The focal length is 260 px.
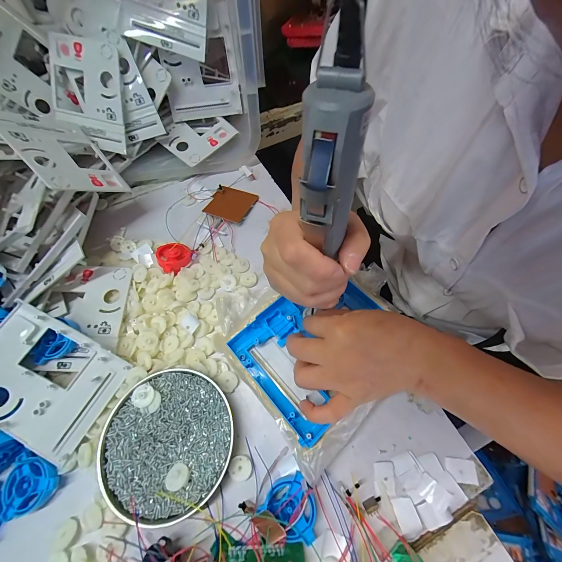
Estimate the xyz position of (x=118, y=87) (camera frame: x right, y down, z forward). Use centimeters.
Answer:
(-25.2, -29.9, 40.4)

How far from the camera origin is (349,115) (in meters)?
0.114

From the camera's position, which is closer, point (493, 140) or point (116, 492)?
point (493, 140)

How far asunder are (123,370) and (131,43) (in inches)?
18.44

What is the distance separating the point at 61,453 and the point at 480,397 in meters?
0.408

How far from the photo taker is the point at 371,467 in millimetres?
271

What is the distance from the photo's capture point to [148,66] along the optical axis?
412mm

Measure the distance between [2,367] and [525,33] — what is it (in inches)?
19.87

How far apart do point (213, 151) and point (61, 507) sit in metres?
0.505

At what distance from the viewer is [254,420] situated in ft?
0.976

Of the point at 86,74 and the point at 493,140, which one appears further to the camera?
the point at 86,74

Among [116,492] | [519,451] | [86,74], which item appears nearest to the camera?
[519,451]

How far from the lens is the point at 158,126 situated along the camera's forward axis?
43.1 cm

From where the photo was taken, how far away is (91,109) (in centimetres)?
40.6

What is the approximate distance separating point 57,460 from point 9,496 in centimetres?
4.8

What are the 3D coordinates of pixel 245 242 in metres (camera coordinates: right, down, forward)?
(-0.056, -0.061, 0.409)

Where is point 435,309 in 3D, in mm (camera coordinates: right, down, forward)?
(194, 36, 327)

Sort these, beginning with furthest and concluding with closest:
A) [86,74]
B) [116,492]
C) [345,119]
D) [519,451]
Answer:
1. [86,74]
2. [116,492]
3. [519,451]
4. [345,119]

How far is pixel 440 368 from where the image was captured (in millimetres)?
213

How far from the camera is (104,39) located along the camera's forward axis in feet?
1.250

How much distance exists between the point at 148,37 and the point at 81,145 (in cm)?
19.1

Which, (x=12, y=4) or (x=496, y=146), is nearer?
(x=496, y=146)

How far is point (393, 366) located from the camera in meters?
0.221
